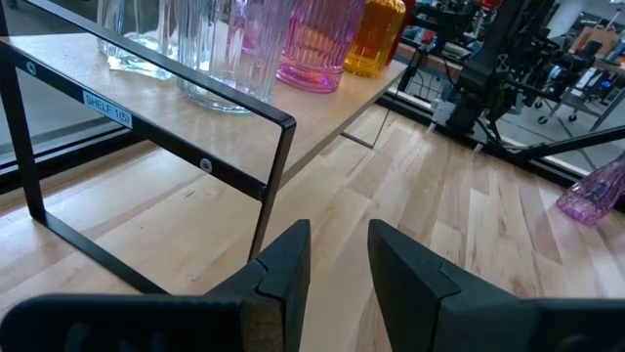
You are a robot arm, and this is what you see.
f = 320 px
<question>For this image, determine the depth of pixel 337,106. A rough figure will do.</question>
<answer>roughly 26 centimeters</answer>
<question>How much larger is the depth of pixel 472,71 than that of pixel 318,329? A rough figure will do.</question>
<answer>roughly 38 centimeters</answer>
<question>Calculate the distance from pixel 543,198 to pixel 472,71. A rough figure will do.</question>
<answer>roughly 28 centimeters</answer>
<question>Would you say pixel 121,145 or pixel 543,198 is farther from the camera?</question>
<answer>pixel 543,198</answer>
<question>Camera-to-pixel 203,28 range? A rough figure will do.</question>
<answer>roughly 18 centimeters</answer>
